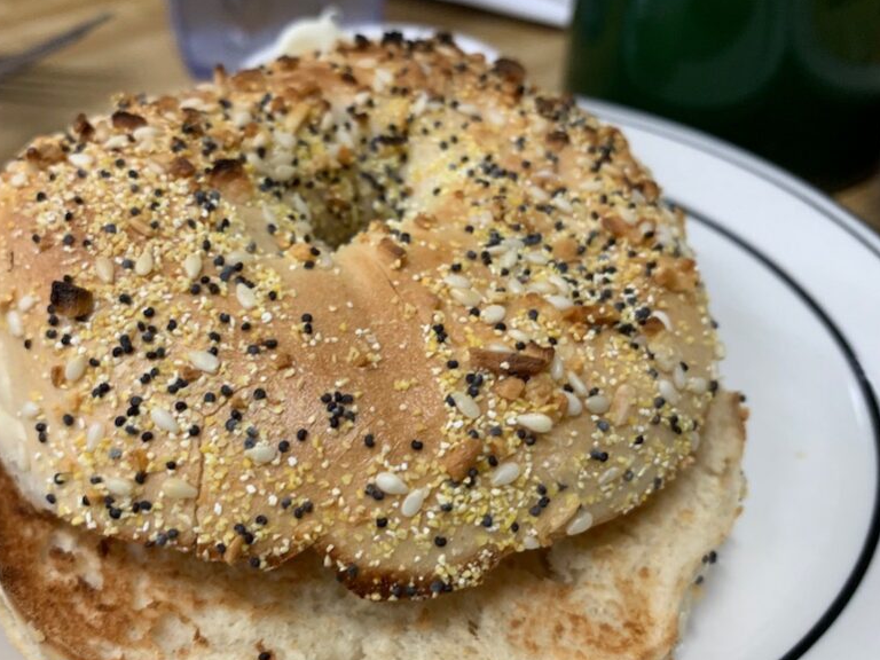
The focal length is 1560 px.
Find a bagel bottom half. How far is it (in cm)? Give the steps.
Position in the image: (351, 644)
Endpoints: (16, 644), (684, 615)
Span in pixels = sqrt((684 - 16)**2 + (644 - 615)**2) = 669 px
Physical span ~ 10.6 cm
Depth = focal length * physical span / span in pixels = 1560 * 10.6 / 669 = 24.7 cm
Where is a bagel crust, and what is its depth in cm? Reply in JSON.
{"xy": [340, 316], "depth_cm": 25.2}
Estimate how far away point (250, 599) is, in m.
0.249
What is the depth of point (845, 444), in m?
0.289
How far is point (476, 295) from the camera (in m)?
0.258
